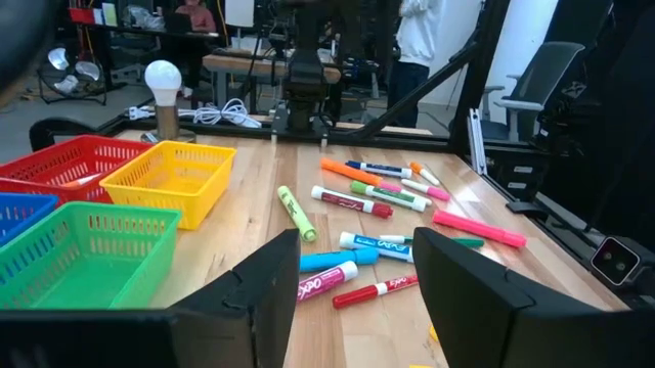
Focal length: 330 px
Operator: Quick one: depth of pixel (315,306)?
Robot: 0.311 m
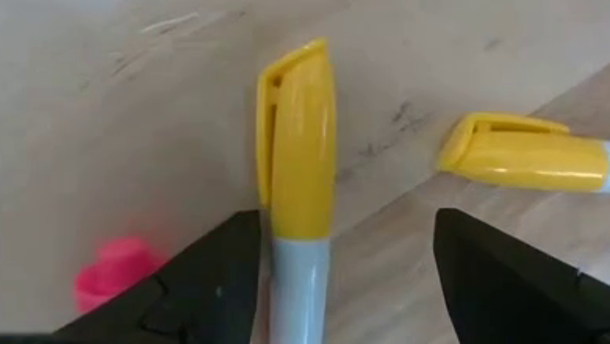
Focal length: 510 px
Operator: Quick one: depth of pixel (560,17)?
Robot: 0.111 m
